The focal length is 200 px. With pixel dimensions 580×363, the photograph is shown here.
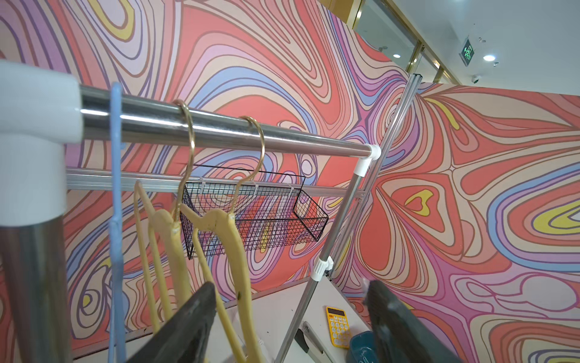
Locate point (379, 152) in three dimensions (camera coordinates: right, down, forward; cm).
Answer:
(17.9, -5.0, 40.9)

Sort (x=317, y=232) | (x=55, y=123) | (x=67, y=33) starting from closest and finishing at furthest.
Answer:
(x=55, y=123) < (x=67, y=33) < (x=317, y=232)

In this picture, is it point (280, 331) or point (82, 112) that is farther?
point (280, 331)

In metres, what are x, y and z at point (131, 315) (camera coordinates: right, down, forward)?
(-0.450, 0.361, 0.569)

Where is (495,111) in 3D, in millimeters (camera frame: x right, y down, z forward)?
(633, -195, 626)

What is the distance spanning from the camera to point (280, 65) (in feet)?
1.775

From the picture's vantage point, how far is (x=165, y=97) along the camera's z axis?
0.429 m

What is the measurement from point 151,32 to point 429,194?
918 millimetres

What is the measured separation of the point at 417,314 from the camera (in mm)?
759

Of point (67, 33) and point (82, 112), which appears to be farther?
point (67, 33)

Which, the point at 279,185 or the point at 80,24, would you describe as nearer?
the point at 80,24

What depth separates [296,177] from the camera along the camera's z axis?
727 mm

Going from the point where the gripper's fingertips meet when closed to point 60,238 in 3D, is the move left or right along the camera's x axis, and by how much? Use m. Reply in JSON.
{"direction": "left", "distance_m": 0.112}

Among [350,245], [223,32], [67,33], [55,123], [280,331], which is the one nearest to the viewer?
[55,123]

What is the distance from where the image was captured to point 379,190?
3.031 ft

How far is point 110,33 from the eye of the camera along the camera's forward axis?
1.147ft

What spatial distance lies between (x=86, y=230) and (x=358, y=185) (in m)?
0.591

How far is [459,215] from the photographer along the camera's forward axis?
2.233 feet

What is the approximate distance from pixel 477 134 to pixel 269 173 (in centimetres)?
68.4

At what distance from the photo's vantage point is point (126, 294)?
1.773ft

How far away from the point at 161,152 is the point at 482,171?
921 mm

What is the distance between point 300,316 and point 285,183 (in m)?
0.364

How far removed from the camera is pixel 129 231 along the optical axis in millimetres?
490

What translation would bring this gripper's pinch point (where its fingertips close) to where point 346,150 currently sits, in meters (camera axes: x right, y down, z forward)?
(0.076, -0.088, 0.187)

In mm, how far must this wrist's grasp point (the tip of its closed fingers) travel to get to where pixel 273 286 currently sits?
894

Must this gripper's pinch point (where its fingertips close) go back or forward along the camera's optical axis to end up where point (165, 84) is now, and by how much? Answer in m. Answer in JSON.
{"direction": "forward", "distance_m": 0.325}

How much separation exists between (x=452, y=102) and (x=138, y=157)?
3.180 ft
